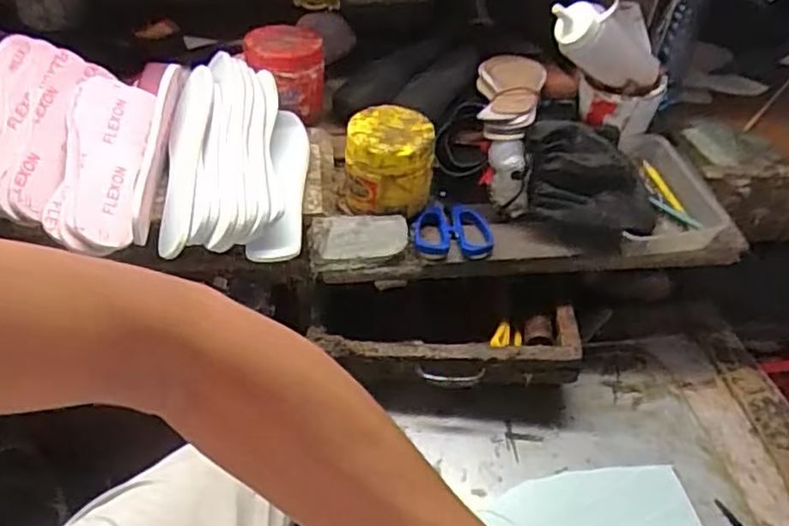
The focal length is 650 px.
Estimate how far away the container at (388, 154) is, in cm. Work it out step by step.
Edge pixels: (388, 104), (388, 215)
True size ≈ 12.3 cm
Apparent size = 215 - 104 = 111 px
Depth = focal length × true size / apparent size = 650 × 12.3 / 111 = 72.0 cm
